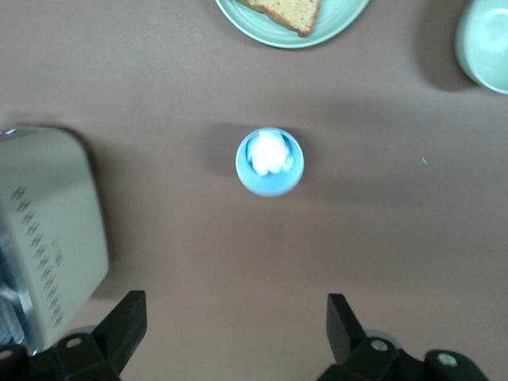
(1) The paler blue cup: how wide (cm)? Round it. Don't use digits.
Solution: Eight centimetres
